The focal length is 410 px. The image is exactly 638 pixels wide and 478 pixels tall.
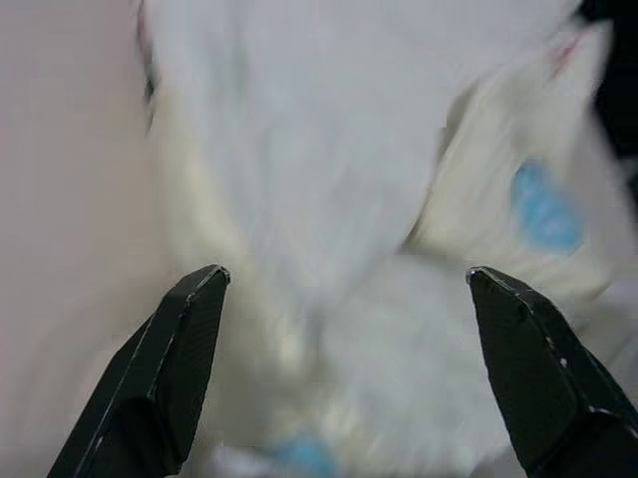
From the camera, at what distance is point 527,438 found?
0.079 metres

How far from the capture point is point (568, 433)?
0.224 feet

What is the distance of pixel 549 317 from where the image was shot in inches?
3.20

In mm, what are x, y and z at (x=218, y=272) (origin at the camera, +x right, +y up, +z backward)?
(-27, -9, -106)

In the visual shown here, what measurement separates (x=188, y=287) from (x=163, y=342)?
21mm

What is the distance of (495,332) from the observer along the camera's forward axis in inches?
3.80

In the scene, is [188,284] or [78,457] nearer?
[78,457]

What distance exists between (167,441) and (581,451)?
0.070 metres

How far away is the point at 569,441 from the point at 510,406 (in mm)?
18

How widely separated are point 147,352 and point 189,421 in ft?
0.060

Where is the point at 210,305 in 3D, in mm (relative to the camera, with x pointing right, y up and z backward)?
(-26, -16, -96)

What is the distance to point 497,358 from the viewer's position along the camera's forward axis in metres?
0.094

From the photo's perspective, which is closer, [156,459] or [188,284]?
[156,459]

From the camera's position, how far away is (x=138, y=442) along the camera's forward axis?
6.7 centimetres

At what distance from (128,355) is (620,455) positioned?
83mm

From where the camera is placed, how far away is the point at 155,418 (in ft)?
0.223

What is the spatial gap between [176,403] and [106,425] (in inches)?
0.57

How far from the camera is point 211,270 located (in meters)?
0.104

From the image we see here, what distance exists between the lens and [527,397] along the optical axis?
0.080 m

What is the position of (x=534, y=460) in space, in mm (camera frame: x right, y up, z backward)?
(40, -42, -76)
